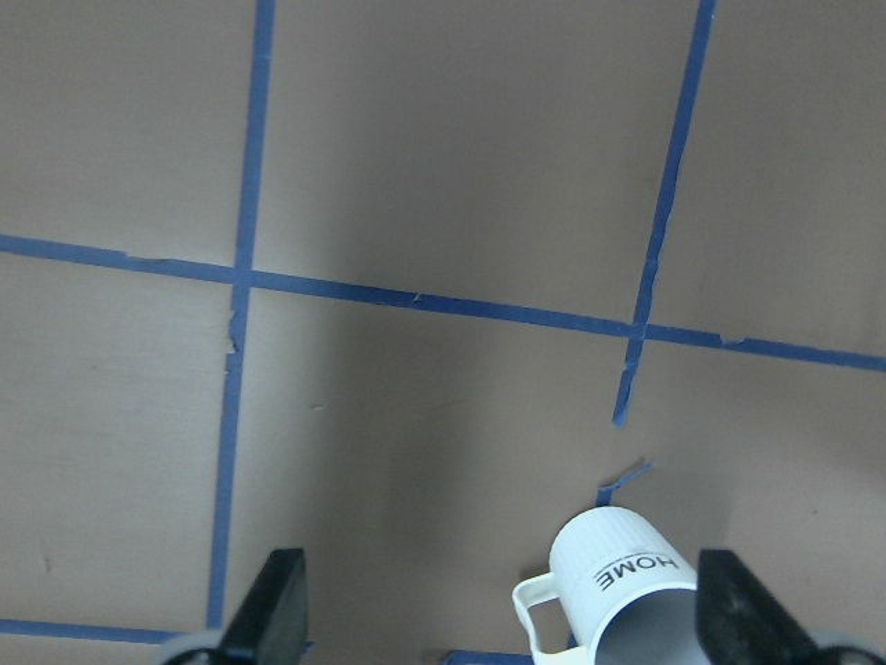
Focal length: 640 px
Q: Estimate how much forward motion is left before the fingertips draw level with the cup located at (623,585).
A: Approximately 6.7in.
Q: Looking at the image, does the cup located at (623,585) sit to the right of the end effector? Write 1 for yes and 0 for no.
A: 1
